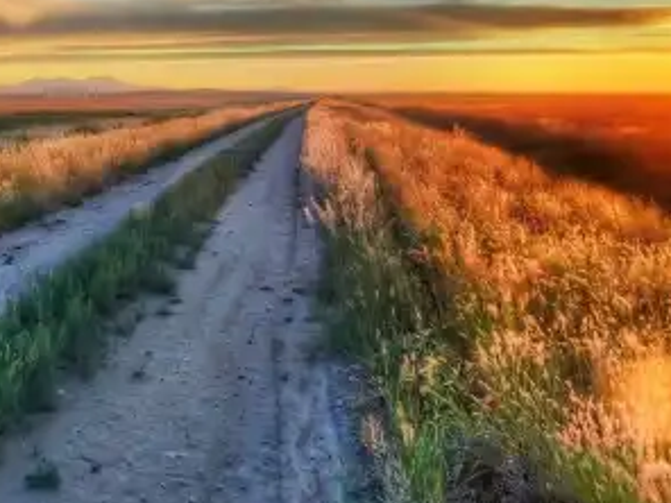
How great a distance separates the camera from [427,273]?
13.3m

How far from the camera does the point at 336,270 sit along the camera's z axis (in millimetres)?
14903

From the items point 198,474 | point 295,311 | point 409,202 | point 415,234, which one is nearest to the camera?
point 198,474

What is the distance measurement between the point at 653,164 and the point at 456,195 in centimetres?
1785

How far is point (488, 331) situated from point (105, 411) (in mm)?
3634

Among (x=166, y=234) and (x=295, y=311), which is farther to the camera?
(x=166, y=234)

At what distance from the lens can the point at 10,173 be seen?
24.6 m

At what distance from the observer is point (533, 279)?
1104 centimetres

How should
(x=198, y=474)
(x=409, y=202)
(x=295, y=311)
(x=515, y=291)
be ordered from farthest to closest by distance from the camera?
1. (x=409, y=202)
2. (x=295, y=311)
3. (x=515, y=291)
4. (x=198, y=474)

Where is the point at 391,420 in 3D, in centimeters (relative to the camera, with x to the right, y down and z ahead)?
(42, 142, 863)

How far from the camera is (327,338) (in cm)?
1147

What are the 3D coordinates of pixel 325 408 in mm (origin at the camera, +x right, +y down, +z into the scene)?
(-151, 1442, 9227)

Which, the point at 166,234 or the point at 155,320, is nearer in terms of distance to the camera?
the point at 155,320

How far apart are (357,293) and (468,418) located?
4459 millimetres

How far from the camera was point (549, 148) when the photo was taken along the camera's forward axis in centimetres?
5220

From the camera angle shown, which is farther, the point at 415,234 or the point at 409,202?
the point at 409,202

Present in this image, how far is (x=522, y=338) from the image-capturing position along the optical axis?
27.8 feet

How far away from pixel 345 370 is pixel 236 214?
12.8m

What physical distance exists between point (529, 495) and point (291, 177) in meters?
26.2

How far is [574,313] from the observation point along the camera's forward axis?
1012 cm

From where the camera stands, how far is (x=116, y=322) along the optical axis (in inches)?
462

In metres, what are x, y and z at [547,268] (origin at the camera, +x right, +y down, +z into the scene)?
(2.41, 0.14, 11.79)

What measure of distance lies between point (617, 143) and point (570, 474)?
43.4m
